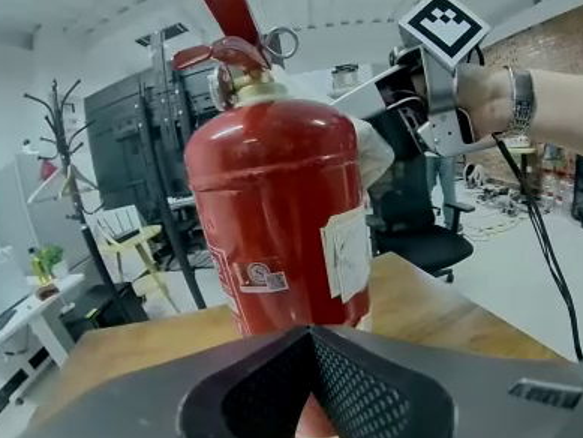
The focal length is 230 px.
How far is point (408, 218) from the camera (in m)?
1.51
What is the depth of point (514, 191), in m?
2.52
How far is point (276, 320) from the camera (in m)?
0.14
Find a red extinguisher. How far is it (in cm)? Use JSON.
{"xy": [273, 167], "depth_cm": 11.4}
